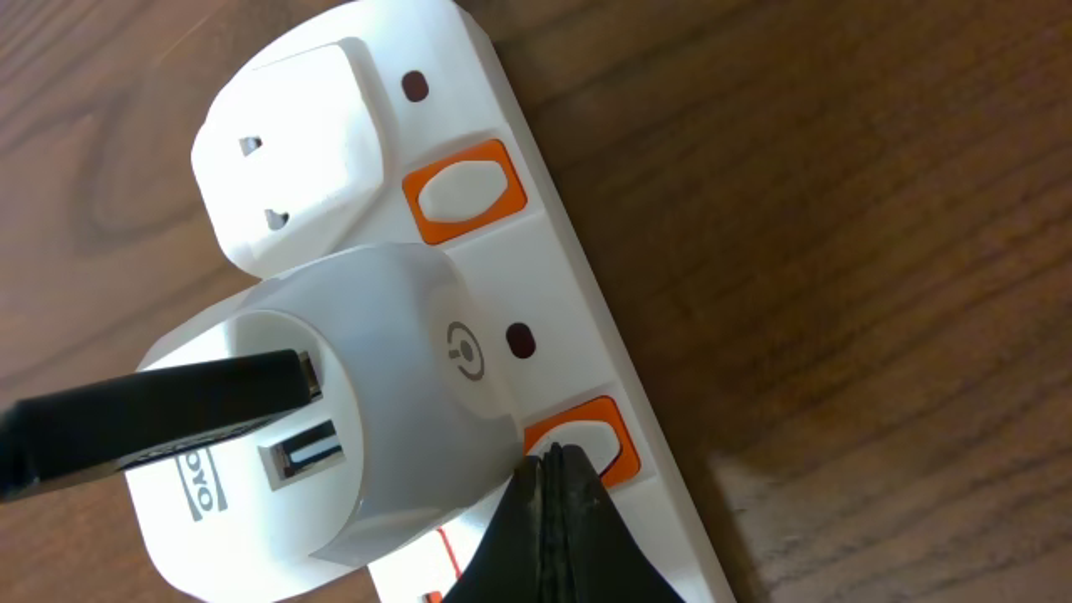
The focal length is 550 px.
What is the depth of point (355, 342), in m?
0.075
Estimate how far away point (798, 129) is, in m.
0.107
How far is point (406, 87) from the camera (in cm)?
10.9
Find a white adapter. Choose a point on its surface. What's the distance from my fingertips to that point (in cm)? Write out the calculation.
Where the fingertips would meet: pixel (529, 498), depth ≈ 9.5 cm
White adapter: pixel (285, 505), depth ≈ 7.9 cm
Ahead = object depth - fingertip depth = 7.9 - 9.5 = -1.6 cm
Right of the fingertips ≈ -3.6 cm
Down from the fingertips ≈ -0.5 cm
Straight-line distance = √(ahead² + right² + down²) = √((-1.6)² + (-3.6)² + (-0.5)²) = 4.0 cm
